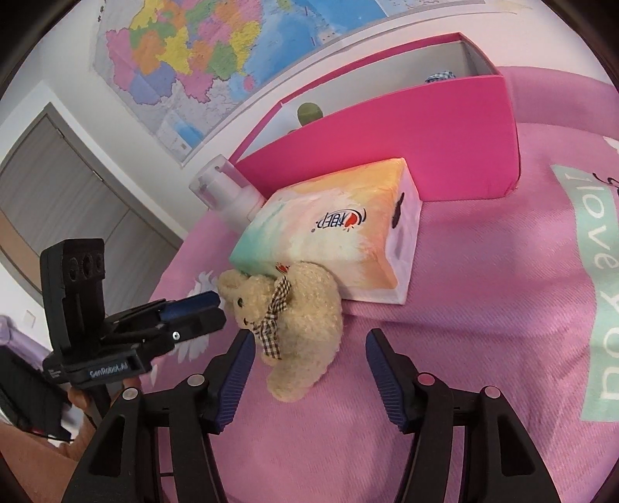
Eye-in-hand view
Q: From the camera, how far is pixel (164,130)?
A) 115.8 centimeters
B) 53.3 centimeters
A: B)
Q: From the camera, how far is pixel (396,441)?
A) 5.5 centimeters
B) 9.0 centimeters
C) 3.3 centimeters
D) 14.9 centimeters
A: B)
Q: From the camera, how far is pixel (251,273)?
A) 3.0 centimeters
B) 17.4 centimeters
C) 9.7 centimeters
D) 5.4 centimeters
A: B)
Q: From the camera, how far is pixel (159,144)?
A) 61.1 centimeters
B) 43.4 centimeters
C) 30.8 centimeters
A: A)
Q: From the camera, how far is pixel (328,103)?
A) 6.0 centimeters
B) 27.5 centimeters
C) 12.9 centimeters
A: B)
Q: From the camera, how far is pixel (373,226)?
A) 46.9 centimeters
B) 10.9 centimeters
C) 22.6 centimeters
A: B)
